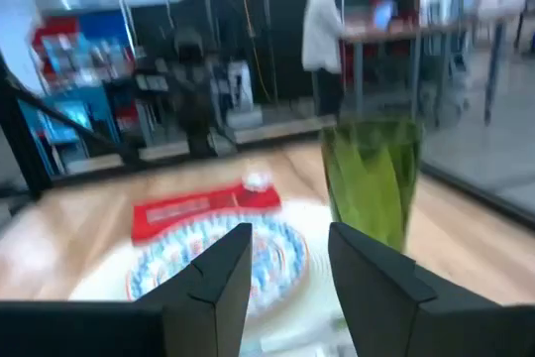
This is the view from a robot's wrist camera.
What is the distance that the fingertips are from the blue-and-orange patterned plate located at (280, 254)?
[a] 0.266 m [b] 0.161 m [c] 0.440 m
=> [a] 0.266 m
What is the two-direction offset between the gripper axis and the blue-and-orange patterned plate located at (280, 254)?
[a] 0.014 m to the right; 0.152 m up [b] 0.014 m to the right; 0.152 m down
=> [b] 0.014 m to the right; 0.152 m down
